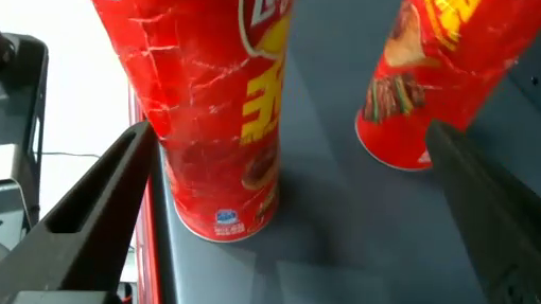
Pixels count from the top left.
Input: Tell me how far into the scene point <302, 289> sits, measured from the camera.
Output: Roughly 205 millimetres
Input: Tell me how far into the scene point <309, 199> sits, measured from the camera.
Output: Roughly 233 millimetres
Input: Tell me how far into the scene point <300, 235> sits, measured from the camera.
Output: Roughly 221 millimetres
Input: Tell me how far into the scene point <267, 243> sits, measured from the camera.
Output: Roughly 219 millimetres
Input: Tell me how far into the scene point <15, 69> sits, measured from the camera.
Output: Roughly 471 millimetres
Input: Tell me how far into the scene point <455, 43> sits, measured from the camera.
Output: Roughly 149 millimetres
